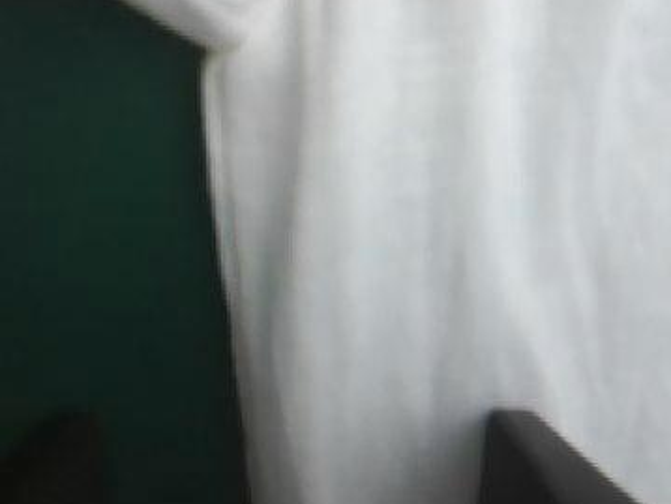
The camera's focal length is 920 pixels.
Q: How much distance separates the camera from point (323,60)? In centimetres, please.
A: ~10.8 cm
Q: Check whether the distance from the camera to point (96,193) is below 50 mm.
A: no
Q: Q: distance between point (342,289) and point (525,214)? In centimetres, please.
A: ~2.5 cm
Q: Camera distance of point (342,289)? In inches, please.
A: ~4.5 in
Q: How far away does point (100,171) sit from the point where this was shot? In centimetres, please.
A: ~10.9 cm
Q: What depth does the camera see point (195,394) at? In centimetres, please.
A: ~12.0 cm
